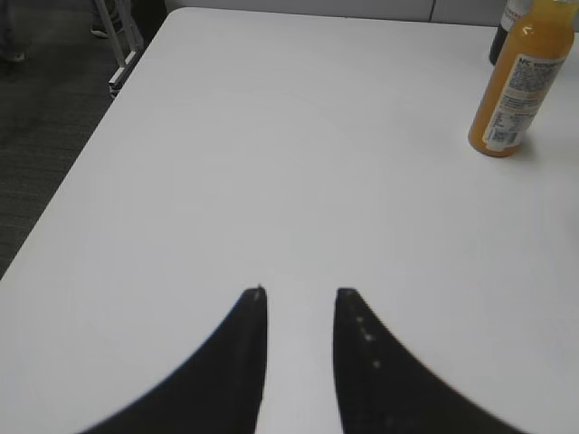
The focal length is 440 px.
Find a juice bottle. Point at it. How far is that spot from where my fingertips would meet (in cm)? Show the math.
Where the fingertips would meet: at (300, 324), depth ≈ 12.0 cm
Juice bottle: at (520, 81), depth ≈ 41.3 cm
Ahead = object depth − fingertip depth = 41.3 − 12.0 = 29.3 cm
Right of the fingertips ≈ 20.9 cm
Down from the fingertips ≈ -14.6 cm
Straight-line distance = √(ahead² + right² + down²) = √(29.3² + 20.9² + (-14.6)²) = 38.8 cm
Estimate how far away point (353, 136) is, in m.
0.52
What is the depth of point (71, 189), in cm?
47.9
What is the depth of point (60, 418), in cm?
33.0
